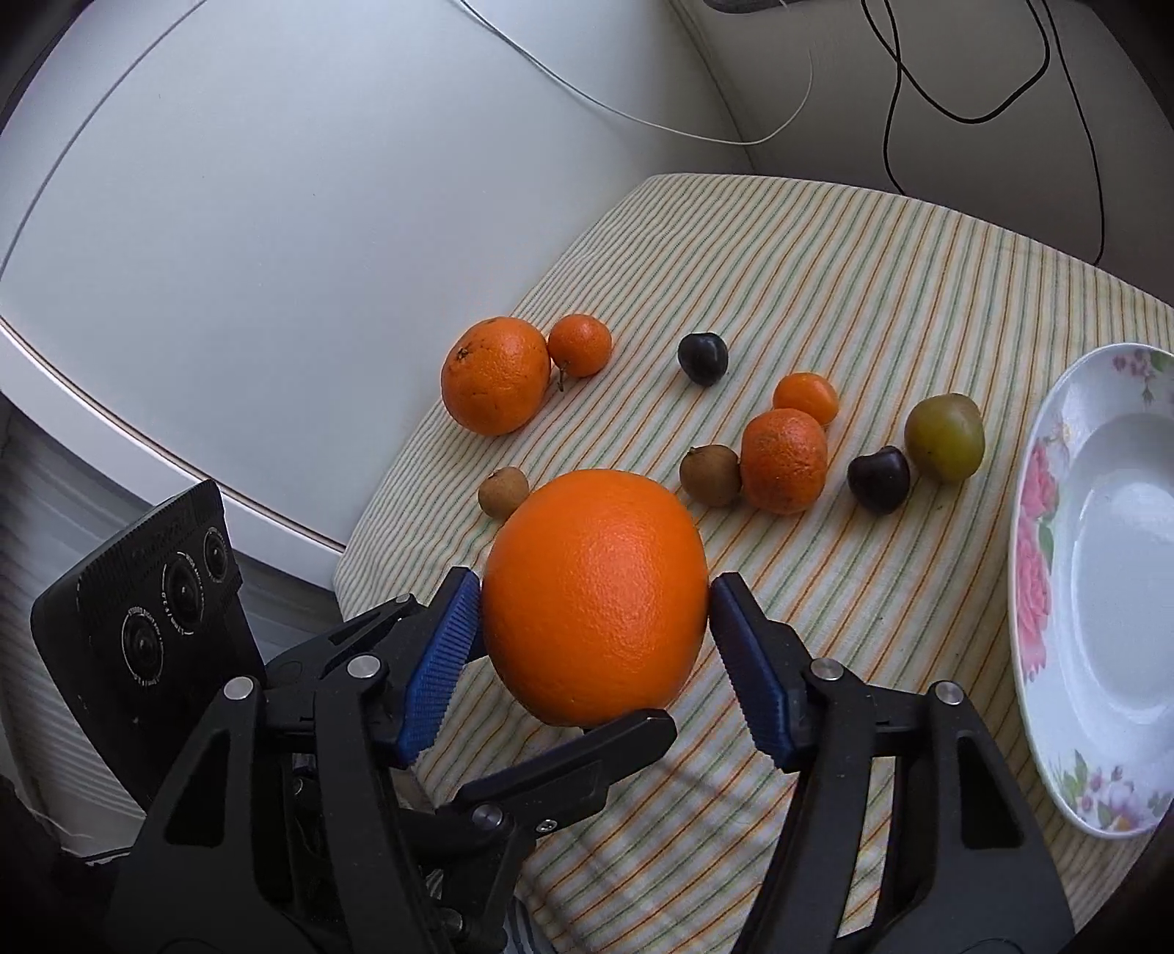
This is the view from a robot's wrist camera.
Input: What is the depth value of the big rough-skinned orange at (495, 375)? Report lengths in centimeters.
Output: 23.3 centimeters
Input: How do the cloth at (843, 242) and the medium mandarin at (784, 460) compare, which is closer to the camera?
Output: the medium mandarin
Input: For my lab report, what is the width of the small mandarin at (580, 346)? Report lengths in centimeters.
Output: 3.7 centimeters
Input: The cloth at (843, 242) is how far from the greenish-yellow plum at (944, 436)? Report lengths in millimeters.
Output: 148 millimeters
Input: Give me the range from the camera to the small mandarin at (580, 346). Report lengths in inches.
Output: 9.5 inches
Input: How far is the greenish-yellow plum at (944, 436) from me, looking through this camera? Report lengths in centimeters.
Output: 11.8 centimeters
